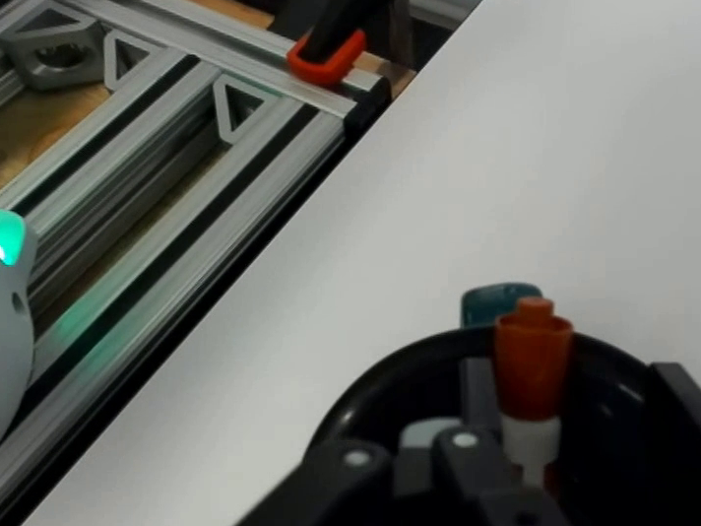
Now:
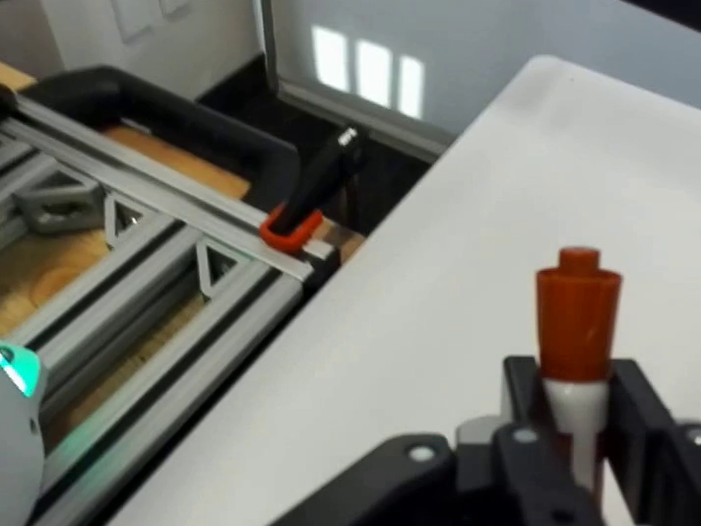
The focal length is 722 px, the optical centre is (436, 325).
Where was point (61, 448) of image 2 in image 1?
[54, 329]
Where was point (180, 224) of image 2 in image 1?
[193, 60]
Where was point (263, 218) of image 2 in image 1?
[291, 45]
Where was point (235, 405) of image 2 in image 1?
[266, 272]
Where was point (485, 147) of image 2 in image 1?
out of view
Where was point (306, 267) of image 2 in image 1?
[348, 102]
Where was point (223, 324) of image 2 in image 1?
[248, 175]
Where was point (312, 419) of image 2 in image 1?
[362, 286]
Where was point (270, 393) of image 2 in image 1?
[308, 257]
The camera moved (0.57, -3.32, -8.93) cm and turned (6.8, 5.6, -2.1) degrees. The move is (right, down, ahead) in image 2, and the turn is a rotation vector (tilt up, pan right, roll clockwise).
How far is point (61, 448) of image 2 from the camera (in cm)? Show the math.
Match in image 1: (54, 329)
Lens distortion: small
With the camera's turn undone = (54, 329) rotated by (-6.8, -5.6, 2.1) degrees = (-46, 402)
Shift in x = -46 - 61 = -107 px
Pixels from centre = -46 - 436 = -482 px
Depth = (focal length * move right - pixels from centre * move ahead) / shift = (722 * 0.57 - (-482) * (-8.93)) / (-107) = (411.54 - 4304.26) / (-107) = -3892.72 / (-107) = 36.4 cm
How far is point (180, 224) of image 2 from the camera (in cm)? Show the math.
Match in image 1: (193, 60)
Lens distortion: small
With the camera's turn undone = (193, 60) rotated by (-6.8, -5.6, 2.1) degrees = (131, 136)
Shift in y = 136 - 224 = -88 px
Pixels from centre = 136 - 325 = -189 px
Depth = (focal length * move down - pixels from centre * move ahead) / shift = (722 * (-3.32) - (-189) * (-8.93)) / (-88) = (-2397.04 - 1687.77) / (-88) = -4084.81 / (-88) = 46.4 cm
